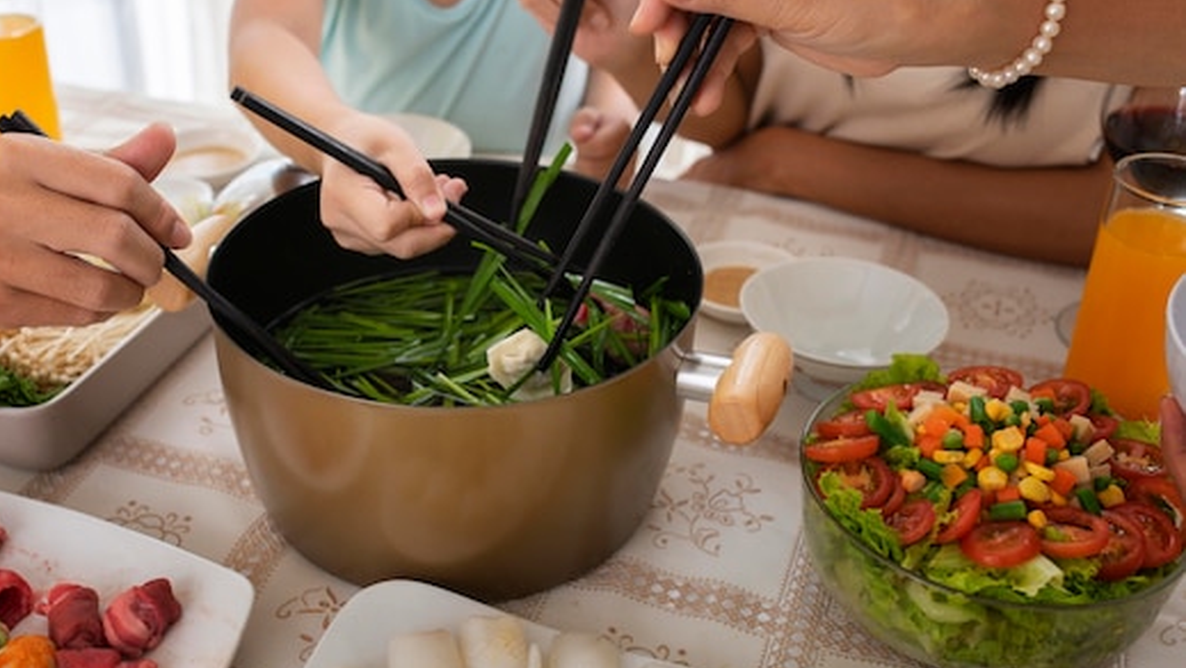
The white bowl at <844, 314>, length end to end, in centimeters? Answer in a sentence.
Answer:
I make the white bowl at <844, 314> about 12.4 cm.
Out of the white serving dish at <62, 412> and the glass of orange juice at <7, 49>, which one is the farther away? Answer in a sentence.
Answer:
I'd go with the glass of orange juice.
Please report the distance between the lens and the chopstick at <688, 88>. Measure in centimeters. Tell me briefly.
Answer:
Roughly 81.2 cm from the viewpoint.
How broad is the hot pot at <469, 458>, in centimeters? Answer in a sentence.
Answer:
It's about 25.1 cm across.
